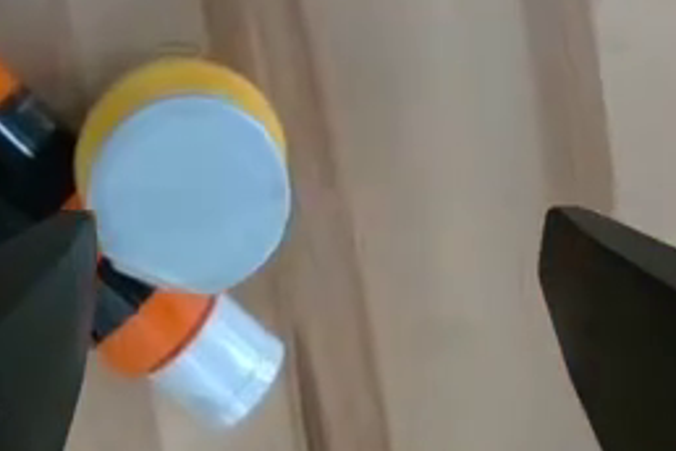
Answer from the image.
Is the white cap near (221, 373) more than 60 mm wide, edge to edge?
=> No.
